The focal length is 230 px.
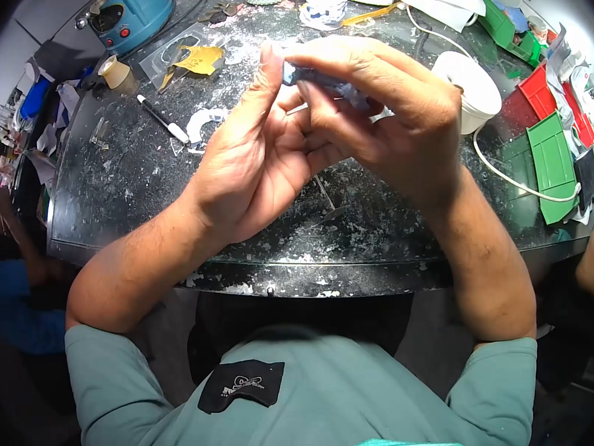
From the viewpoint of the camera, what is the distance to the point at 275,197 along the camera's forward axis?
0.166 metres

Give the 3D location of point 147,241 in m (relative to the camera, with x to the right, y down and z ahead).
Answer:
(-0.113, 0.014, 0.146)

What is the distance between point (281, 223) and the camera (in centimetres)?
21.5

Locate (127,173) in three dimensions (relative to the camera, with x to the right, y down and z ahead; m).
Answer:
(-0.219, -0.063, 0.229)

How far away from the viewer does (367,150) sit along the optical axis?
0.394ft

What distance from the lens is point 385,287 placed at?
206mm

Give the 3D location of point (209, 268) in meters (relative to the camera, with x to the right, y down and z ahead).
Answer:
(-0.089, 0.046, 0.217)

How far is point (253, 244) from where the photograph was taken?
0.704 ft

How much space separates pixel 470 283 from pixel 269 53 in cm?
23.8

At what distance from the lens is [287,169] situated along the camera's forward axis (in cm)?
16.5

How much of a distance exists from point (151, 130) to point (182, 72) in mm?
97

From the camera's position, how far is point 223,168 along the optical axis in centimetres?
12.3

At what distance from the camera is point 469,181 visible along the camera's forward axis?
0.460 ft

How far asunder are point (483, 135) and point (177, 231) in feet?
1.209

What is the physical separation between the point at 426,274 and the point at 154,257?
0.821ft

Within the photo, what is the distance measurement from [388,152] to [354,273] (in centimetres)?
12.9

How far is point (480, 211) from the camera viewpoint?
0.449 ft
